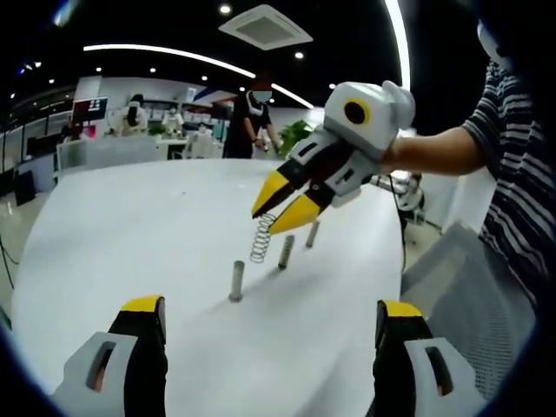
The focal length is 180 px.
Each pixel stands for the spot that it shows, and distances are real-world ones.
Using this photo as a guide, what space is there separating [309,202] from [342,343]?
0.553ft

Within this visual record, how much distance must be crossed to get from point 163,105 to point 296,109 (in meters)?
3.78

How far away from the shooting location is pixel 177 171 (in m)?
0.73

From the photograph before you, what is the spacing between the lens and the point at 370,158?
170 millimetres

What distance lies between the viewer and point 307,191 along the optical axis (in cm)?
16.7

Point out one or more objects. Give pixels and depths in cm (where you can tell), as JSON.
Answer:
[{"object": "bare pin", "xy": [234, 280], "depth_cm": 19.4}, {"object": "held spring", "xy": [261, 237]}]

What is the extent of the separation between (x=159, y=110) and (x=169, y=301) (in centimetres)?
510.0

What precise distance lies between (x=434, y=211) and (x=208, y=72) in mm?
6941

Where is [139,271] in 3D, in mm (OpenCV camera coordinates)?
(-193, 79, 199)

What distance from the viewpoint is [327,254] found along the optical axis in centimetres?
35.1

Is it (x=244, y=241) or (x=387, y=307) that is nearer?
(x=387, y=307)

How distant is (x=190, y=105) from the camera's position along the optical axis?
153.03 inches

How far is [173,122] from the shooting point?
9.009ft

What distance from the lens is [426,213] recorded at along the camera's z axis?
3407 millimetres

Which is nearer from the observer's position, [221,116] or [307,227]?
[307,227]

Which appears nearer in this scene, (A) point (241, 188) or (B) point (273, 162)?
(A) point (241, 188)

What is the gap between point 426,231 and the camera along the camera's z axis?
3.23 m

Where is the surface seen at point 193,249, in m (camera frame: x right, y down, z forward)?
(-0.138, 0.057, 0.280)
